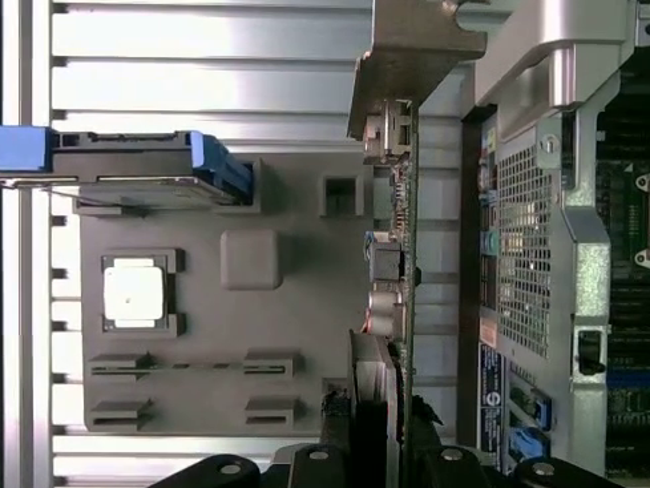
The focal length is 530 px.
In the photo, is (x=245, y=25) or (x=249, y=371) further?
(x=245, y=25)

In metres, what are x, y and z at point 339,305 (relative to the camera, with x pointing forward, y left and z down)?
(0.393, -0.011, 0.046)

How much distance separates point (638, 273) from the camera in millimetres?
371

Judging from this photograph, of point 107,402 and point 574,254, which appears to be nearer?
point 574,254

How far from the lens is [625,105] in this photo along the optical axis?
1.210 ft

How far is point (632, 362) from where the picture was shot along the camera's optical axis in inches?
14.59

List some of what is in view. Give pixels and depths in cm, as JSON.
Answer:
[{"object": "silver bracket", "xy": [412, 44], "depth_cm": 11.0}, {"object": "card", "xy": [395, 277], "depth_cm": 14.4}]

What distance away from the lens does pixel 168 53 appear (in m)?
0.403

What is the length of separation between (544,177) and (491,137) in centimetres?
10.0

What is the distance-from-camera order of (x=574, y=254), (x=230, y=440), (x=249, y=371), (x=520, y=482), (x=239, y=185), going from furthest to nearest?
1. (x=230, y=440)
2. (x=249, y=371)
3. (x=239, y=185)
4. (x=574, y=254)
5. (x=520, y=482)

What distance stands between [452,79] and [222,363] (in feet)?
0.907

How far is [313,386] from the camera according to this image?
39.3 cm

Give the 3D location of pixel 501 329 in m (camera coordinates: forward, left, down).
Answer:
(0.328, -0.113, 0.054)

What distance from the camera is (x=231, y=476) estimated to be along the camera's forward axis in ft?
0.310

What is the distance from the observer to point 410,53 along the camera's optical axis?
0.113 m

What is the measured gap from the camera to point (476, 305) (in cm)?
37.6

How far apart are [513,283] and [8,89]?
391 millimetres

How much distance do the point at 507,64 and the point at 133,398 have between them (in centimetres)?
34.1
